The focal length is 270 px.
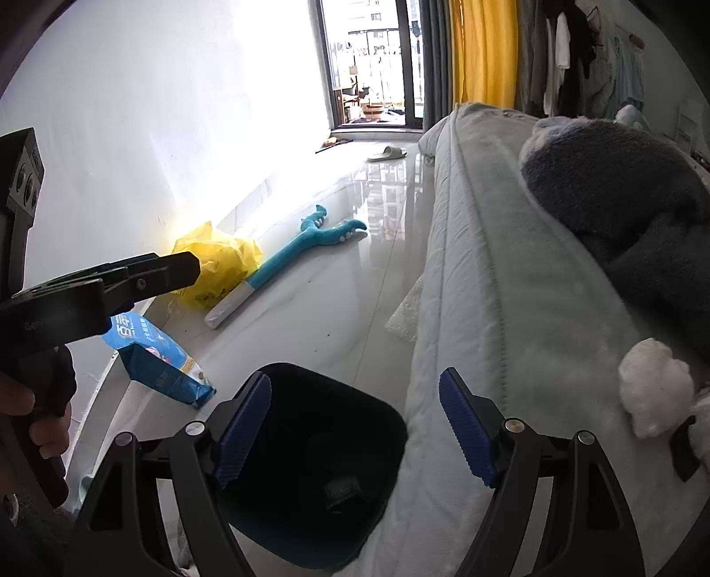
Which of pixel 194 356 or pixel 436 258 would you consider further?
pixel 194 356

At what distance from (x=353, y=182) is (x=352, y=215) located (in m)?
0.337

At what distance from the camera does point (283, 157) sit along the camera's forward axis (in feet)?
4.510

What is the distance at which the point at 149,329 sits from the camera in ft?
1.675

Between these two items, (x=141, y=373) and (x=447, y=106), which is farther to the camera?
(x=447, y=106)

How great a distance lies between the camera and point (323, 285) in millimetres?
832

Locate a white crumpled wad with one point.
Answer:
(652,391)

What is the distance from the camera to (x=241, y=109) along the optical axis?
943mm

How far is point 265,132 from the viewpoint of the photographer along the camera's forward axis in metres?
1.156

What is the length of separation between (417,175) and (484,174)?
109.3 cm

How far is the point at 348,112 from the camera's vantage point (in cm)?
211.8

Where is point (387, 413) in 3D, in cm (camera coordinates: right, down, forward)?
(3.7, 12.8, 28.6)

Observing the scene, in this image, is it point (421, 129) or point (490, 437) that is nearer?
point (490, 437)

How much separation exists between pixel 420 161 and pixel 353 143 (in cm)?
61.7

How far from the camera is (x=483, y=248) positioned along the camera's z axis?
22.7 centimetres

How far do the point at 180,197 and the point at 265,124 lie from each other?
662 millimetres

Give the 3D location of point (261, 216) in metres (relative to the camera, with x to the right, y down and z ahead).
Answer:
(-0.432, -0.384, 1.178)

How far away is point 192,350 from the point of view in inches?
28.08
